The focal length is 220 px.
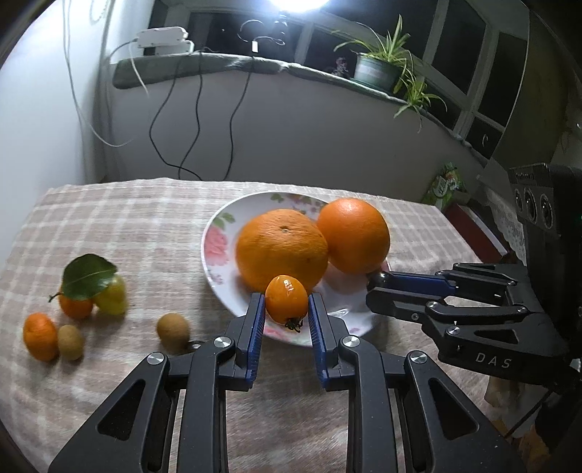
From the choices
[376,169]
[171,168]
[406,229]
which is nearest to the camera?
[406,229]

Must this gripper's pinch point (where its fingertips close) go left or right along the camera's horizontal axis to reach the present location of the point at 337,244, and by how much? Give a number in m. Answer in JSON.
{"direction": "right", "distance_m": 0.042}

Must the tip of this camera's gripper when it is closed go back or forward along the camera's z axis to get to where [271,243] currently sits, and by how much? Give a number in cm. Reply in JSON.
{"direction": "forward", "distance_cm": 2.2}

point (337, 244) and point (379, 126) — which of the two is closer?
point (337, 244)

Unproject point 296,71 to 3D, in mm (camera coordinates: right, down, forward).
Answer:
(23, -408, 424)

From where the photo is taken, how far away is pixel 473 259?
1.070ft

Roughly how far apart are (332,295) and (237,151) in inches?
19.04

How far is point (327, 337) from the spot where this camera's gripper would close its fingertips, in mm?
52

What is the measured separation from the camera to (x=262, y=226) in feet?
0.53

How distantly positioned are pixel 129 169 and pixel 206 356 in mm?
621

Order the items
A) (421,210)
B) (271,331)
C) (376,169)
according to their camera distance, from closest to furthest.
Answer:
(271,331) < (421,210) < (376,169)

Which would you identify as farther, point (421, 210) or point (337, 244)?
point (421, 210)

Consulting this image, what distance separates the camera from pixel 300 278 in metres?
0.15

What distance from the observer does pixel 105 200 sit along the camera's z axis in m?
0.22

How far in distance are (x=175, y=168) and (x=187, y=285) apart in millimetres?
452

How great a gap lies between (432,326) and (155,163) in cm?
62.8

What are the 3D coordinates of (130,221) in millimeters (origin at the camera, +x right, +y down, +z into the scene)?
(-181, -24, 212)

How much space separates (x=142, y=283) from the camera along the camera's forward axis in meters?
0.17

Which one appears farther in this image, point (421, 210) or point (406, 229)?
point (421, 210)

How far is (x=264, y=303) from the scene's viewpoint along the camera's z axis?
0.391 feet

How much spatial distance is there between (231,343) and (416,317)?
0.344 ft

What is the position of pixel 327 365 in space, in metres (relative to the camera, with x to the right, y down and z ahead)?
(0.015, 0.044, 0.071)

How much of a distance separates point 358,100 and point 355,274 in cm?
54.2

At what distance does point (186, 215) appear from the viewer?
242 millimetres

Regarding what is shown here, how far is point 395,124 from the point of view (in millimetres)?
574

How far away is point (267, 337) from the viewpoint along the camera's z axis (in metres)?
0.16

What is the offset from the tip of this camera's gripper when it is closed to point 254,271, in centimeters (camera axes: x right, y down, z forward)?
(-2.2, -1.4, 2.4)
